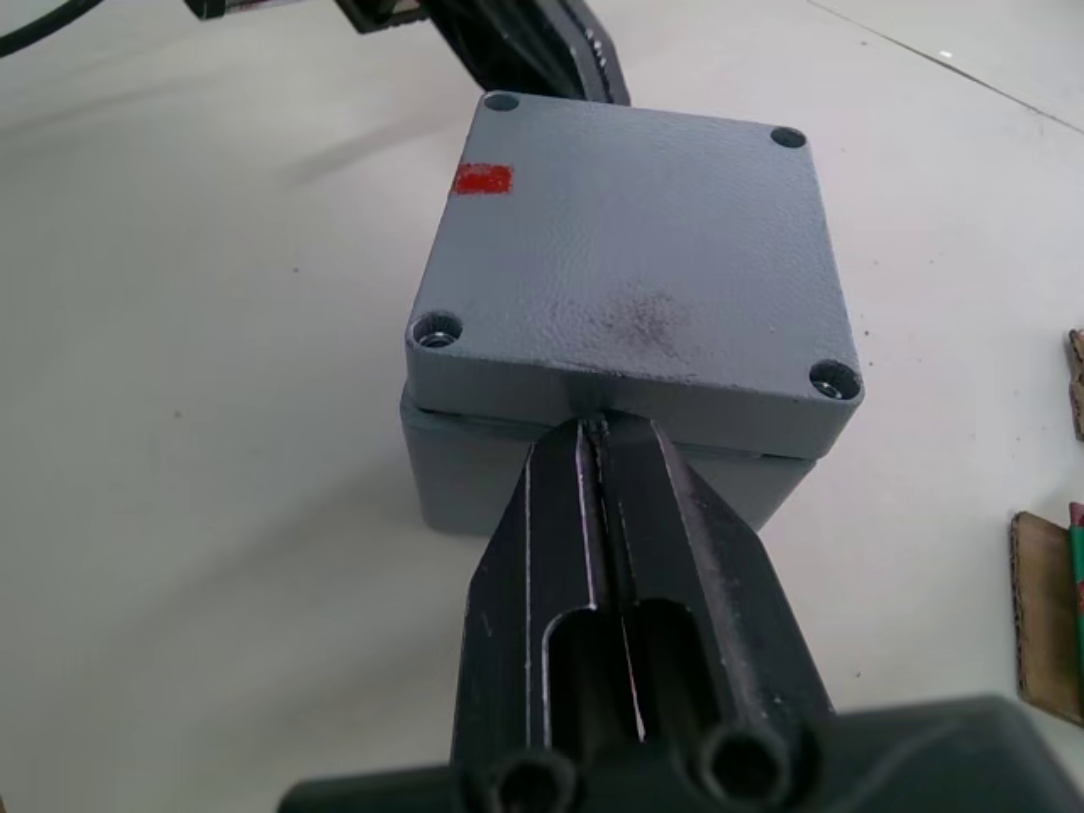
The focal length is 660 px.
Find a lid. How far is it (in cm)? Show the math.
Location: (636, 254)
Endpoints: (433, 245), (843, 300)
Size in the image = √((843 - 433)² + (300 - 245)²) = 414 px
Real size ≈ 6.7 cm
Depth = focal length · real size / size in the image = 660 · 6.7 / 414 = 10.7 cm
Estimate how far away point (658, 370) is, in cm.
9.6
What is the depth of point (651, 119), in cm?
13.5
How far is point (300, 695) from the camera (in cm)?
11.2
